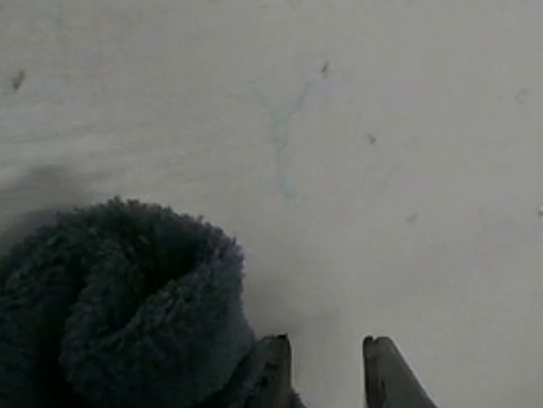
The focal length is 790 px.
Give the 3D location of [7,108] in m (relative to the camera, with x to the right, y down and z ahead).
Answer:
(-0.037, -0.013, 0.116)

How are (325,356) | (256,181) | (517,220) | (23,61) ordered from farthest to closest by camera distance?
(517,220) > (325,356) > (256,181) > (23,61)

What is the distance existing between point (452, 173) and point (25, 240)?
10.2 cm

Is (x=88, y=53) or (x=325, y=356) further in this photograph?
(x=325, y=356)

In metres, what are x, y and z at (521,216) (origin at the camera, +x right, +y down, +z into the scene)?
(0.068, 0.003, 0.208)

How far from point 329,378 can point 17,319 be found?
76 millimetres

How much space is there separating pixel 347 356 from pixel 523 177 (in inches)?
2.88

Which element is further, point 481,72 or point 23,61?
point 481,72

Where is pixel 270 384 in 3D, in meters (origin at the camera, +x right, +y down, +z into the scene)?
(0.000, 0.027, 0.118)

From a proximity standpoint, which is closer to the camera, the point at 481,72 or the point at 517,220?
the point at 481,72

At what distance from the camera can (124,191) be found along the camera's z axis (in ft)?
0.426

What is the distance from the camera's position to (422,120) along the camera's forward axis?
0.174 meters

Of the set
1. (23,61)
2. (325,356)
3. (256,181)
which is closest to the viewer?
(23,61)

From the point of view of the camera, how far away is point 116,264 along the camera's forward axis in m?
0.118

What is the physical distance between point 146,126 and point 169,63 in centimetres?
1.1

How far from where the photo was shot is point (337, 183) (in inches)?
6.31

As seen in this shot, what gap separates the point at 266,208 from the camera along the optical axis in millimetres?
149

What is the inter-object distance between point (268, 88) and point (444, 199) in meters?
0.061

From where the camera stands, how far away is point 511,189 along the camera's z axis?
202 mm

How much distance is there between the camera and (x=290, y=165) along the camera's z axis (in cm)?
15.1

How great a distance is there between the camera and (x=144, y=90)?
129 mm

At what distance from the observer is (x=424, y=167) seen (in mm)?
177
